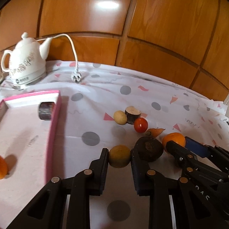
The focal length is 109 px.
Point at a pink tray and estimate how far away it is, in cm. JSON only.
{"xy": [54, 122], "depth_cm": 16.2}
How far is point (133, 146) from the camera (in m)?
0.185
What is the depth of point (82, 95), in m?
0.243
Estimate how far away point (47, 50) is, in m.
0.241
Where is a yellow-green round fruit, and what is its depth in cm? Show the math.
Position in the image: (119, 156)
Opposite edges: (119, 144), (119, 168)
Span in the image = 168 - 144 = 24 px
True span ≈ 2.6 cm
Distance = focal length × true span / span in the image = 109 × 2.6 / 24 = 11.8 cm
